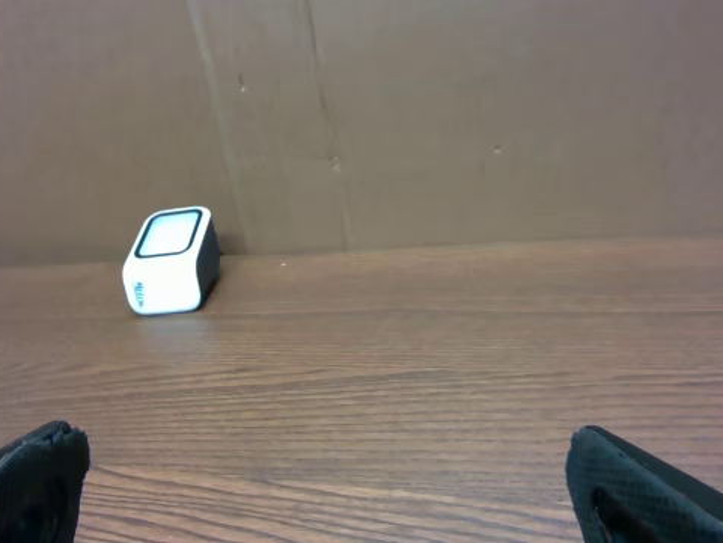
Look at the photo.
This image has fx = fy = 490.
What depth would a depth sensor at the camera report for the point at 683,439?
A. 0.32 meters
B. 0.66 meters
A.
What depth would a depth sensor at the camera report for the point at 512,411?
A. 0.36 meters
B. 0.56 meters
A.
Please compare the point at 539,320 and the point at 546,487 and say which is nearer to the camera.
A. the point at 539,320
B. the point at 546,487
B.
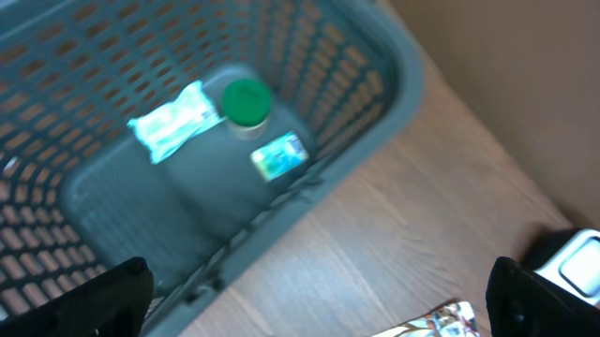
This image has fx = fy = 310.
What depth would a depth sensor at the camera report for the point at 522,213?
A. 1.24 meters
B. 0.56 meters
B.
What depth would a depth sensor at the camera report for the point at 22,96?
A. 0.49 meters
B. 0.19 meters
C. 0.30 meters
C.
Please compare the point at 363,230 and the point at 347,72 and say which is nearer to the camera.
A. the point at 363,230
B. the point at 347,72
B.
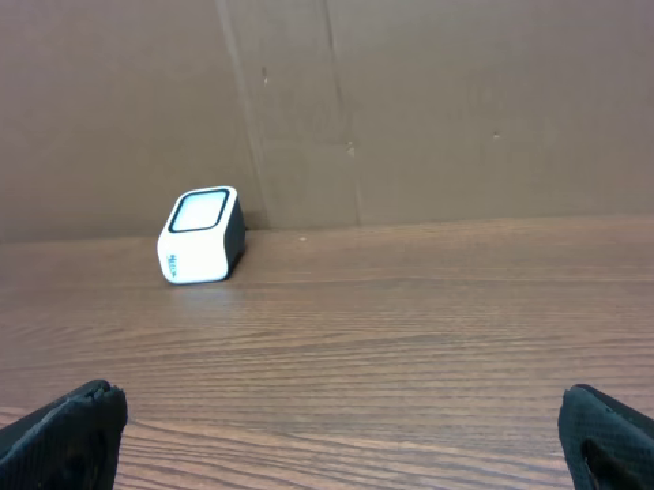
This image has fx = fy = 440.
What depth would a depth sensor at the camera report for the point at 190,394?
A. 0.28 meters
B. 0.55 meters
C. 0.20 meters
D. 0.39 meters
D.
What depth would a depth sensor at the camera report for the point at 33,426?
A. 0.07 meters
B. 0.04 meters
A.
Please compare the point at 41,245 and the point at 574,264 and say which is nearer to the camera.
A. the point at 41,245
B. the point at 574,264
B.
